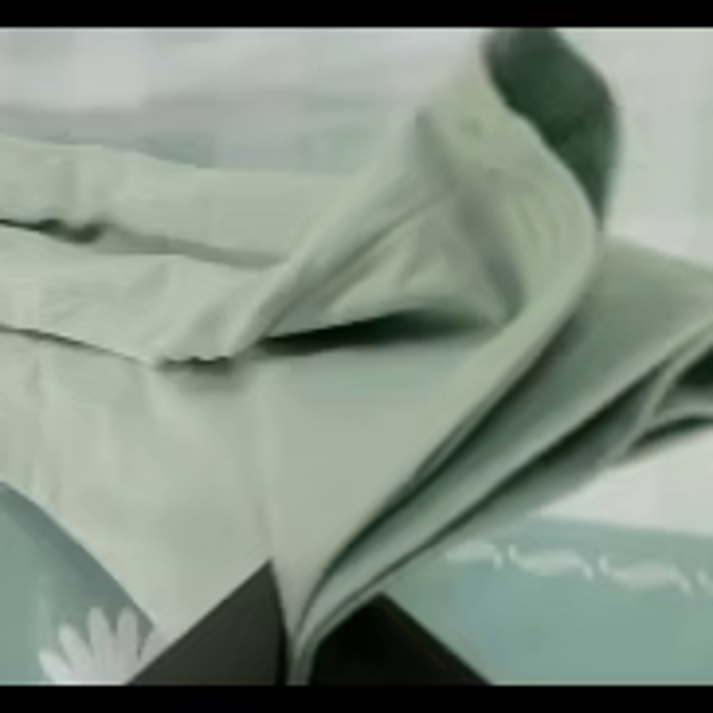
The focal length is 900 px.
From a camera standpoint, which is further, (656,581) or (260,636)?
(656,581)

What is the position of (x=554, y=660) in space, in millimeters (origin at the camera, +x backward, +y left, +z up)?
(-364, -80, -123)

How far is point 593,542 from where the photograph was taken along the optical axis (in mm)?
359

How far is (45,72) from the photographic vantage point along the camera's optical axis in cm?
44.0

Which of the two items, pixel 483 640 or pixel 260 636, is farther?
pixel 483 640

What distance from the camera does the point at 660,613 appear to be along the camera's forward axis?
351 millimetres

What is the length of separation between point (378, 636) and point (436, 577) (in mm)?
240

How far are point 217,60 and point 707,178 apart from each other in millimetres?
212

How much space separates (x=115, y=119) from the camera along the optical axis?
427mm

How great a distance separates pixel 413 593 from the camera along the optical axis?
384 mm

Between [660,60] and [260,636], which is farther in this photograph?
[660,60]

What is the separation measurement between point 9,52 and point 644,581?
0.38 m

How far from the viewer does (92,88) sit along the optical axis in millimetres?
431

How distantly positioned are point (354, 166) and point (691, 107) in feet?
0.43

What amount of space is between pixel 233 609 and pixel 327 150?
268mm

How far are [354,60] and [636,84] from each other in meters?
0.11

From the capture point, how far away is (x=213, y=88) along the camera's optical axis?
40.8 centimetres

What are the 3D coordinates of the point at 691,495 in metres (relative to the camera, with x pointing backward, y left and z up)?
(-0.346, -0.126, -0.053)

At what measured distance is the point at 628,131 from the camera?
348mm

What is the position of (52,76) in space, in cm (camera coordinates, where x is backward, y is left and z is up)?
(-43.9, 14.9, 13.7)

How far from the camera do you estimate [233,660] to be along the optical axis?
134 mm
